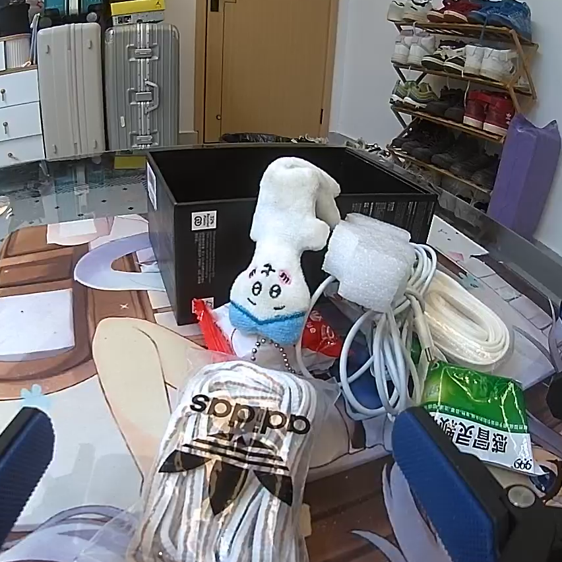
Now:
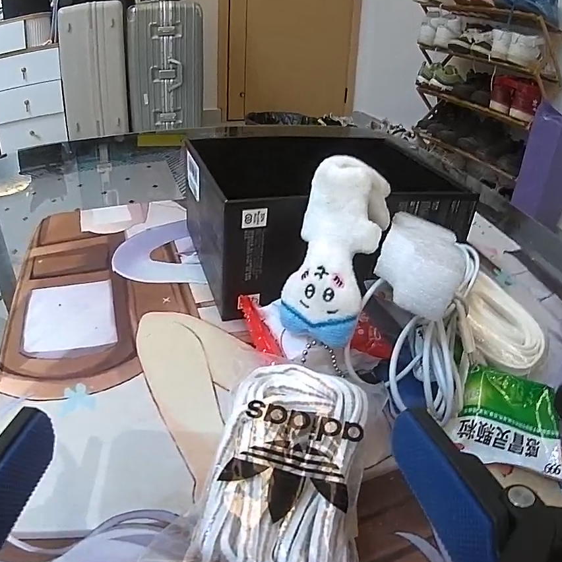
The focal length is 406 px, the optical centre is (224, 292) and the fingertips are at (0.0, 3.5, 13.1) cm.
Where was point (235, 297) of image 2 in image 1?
[190, 301]
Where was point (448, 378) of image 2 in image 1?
[401, 373]
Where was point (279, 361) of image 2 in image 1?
[228, 358]
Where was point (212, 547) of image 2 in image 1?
[152, 539]
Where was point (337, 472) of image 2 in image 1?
[282, 465]
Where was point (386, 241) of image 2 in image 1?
[332, 236]
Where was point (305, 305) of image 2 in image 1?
[252, 302]
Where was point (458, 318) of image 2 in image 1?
[414, 316]
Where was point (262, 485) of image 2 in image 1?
[204, 478]
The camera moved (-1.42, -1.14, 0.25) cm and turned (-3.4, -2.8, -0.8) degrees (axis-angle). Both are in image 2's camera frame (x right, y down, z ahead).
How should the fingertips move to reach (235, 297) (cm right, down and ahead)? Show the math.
Same point in image 1: (190, 301)
Lens distortion: small
With the camera's turn undone = (190, 301) rotated by (3.4, 2.8, 0.8) degrees = (210, 277)
Parallax in x = 210 - 235 = -25 px
Pixels from centre = 210 - 224 = -14 px
Depth = (focal length · move right - pixels from centre · move ahead) / parallax = (406 · (-1.42) - (-14) · 0.25) / (-25) = (-576.52 - (-3.5)) / (-25) = -573.02 / (-25) = 22.9 cm
Right of the camera = (x - centre x) · depth / focal length = (235 - 224) · 22.9 / 406 = 0.6 cm
Down from the camera = (y - centre y) · depth / focal length = (297 - 292) · 22.9 / 406 = 0.3 cm
From the fingertips = (right, down, depth) - fingertips = (0.6, 0.3, 22.9) - (0.0, 3.5, 13.1) = (0.6, -3.2, 9.8) cm
If I closed now, would that point be between the fingertips? no
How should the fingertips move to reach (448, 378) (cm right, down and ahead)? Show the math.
Same point in image 1: (401, 373)
Lens distortion: too large to triangulate
Estimated depth ≈ 14.5 cm
Right of the camera ≈ 9.1 cm
Down from the camera ≈ 3.5 cm
From the fingertips = (right, down, depth) - fingertips = (9.1, 3.5, 14.5) - (0.0, 3.5, 13.1) = (9.1, 0.0, 1.4) cm
If I closed now, would that point be between the fingertips? no
